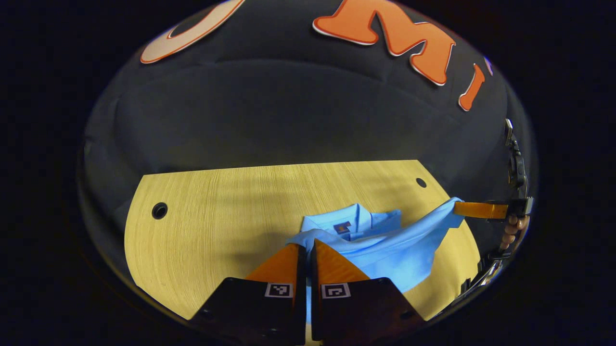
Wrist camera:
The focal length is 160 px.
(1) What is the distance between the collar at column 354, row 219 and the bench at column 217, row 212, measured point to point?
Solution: Roughly 12.5 inches in a straight line.
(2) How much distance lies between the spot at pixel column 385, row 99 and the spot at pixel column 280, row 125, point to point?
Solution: It comes to 9.8 inches.
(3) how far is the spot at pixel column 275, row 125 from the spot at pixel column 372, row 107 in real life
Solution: Approximately 8.8 inches.
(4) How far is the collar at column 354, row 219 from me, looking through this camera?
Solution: Roughly 13.2 inches from the viewpoint.
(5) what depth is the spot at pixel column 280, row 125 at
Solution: Roughly 12.1 inches.
